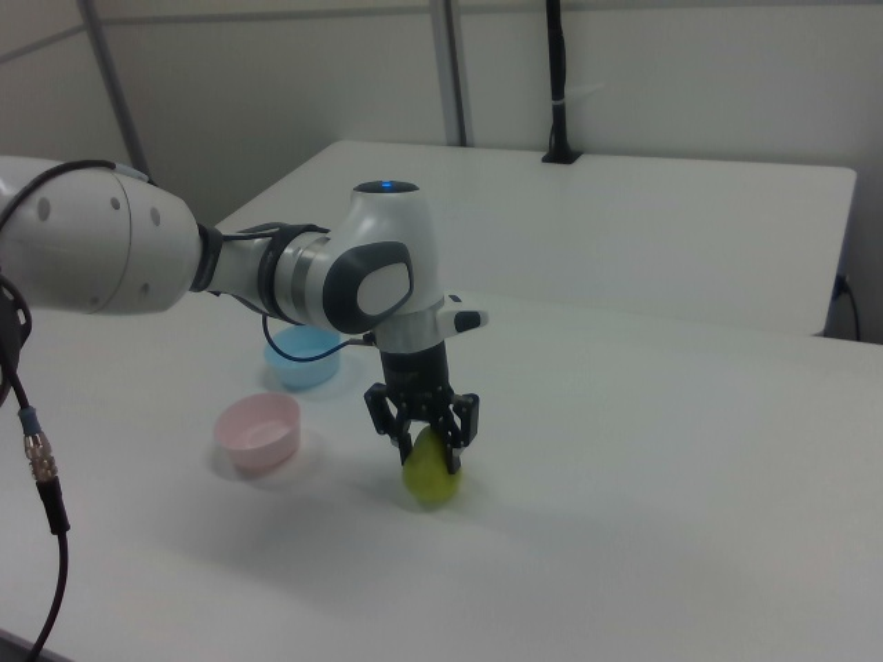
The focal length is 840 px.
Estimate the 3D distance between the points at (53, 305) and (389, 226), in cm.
33.5
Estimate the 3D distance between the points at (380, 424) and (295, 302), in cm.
24.5
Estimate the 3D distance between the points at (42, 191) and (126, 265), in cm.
7.6
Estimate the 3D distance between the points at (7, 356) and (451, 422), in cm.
55.0
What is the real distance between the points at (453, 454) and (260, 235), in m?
0.340
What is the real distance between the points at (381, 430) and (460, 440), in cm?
10.4
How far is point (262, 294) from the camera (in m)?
0.848
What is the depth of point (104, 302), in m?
0.619
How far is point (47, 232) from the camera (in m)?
0.563
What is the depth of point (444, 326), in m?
0.910
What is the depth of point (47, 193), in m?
0.567
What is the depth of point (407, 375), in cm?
92.2
